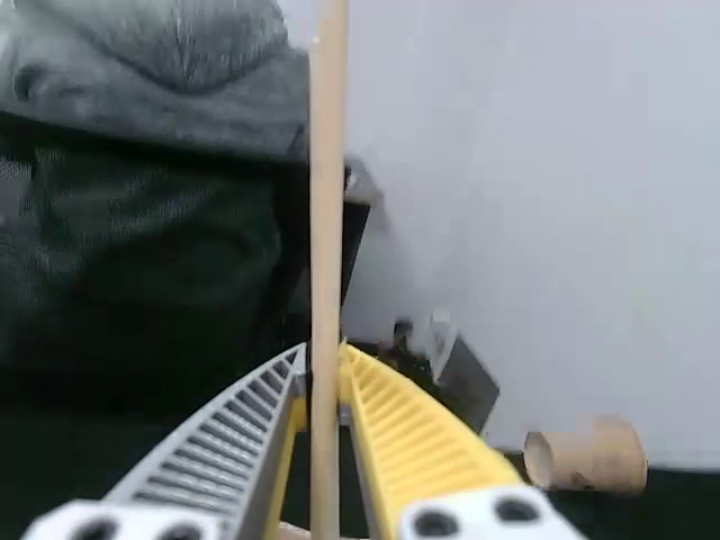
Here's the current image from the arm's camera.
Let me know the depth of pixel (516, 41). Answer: Around 1.37m.
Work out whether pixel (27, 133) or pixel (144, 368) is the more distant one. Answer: Pixel (144, 368).
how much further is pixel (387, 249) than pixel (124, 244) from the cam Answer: Around 1.23m.
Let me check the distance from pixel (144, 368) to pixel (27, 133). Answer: Around 0.33m.
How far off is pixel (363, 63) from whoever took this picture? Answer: Around 1.67m.
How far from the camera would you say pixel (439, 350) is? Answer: Around 1.70m.
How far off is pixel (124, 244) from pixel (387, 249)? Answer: Around 1.30m.
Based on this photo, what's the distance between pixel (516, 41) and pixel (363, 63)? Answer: Around 0.50m.
